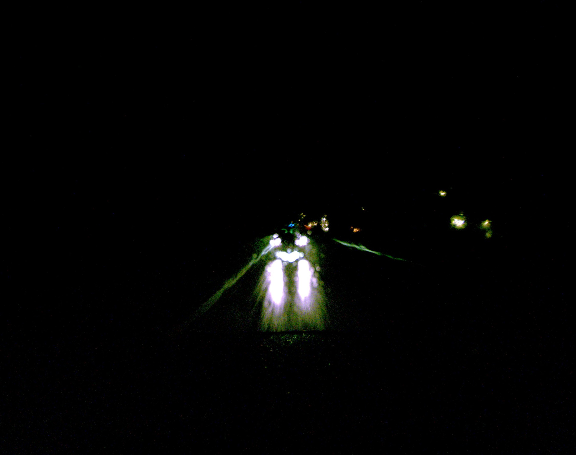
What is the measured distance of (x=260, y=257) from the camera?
11.0 metres

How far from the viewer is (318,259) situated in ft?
33.5

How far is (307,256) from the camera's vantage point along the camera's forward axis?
1135cm

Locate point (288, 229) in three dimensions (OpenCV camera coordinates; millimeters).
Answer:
(-61, 0, 12367)

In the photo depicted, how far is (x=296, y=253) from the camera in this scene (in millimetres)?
10667

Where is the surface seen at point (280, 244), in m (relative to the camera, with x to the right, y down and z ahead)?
(-0.50, 0.82, 11.07)

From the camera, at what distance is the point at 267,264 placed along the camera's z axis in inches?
366

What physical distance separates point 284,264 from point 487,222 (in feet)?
300

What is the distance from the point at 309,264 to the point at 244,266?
114 inches

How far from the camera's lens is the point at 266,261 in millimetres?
10294

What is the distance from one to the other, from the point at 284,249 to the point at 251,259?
1822mm

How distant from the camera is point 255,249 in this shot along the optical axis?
43.9 ft

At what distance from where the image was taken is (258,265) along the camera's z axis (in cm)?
912

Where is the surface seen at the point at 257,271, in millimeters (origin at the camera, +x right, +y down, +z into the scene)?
(-1219, 1629, 7870)

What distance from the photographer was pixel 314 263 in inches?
361
